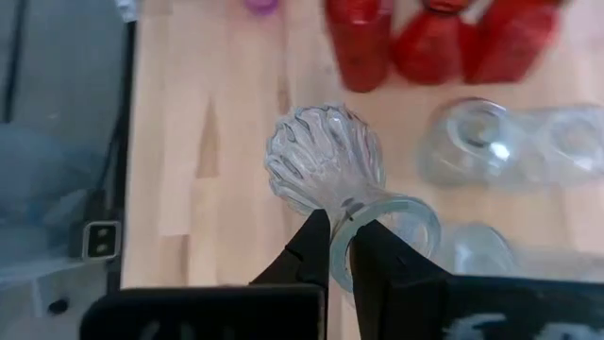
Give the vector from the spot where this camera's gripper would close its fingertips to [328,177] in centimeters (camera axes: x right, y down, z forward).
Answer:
(-0.1, -1.6, 2.2)

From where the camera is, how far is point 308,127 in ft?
0.454

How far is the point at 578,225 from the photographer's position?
0.290 metres

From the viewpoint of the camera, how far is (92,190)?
0.373 metres

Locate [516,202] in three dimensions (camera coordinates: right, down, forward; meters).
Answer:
(0.186, 0.029, 0.270)

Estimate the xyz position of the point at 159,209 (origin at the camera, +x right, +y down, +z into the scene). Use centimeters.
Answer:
(-19.1, 5.0, 39.1)

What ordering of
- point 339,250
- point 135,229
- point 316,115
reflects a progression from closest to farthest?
point 339,250, point 316,115, point 135,229

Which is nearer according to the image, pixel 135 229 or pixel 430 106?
pixel 430 106

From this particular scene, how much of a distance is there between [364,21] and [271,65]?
205 millimetres

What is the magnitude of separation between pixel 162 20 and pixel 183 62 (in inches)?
3.21

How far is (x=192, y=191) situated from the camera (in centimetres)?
38.6

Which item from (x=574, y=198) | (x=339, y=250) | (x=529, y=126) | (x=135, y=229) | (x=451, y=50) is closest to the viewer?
(x=339, y=250)

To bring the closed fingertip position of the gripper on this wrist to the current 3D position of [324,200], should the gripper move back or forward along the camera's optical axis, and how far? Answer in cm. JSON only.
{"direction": "forward", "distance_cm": 1.9}

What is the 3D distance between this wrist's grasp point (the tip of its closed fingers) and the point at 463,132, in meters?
0.134

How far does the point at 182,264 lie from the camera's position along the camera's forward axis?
372 mm

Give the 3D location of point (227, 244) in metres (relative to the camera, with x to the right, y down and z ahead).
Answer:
(-0.095, 0.088, 0.365)

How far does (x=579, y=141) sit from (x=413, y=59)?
0.136m

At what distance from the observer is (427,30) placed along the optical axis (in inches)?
9.38

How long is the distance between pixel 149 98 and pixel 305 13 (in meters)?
0.241

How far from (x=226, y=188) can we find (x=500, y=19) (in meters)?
0.318

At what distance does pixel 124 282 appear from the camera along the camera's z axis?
38.4cm

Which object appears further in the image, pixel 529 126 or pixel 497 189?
pixel 497 189

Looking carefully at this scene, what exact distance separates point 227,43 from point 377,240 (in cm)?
40.2

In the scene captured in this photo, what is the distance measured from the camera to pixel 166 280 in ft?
1.224

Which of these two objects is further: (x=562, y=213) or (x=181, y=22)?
(x=181, y=22)

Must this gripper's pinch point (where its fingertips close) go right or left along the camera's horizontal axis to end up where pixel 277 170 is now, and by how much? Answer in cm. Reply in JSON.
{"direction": "left", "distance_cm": 2.4}

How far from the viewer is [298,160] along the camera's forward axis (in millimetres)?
137
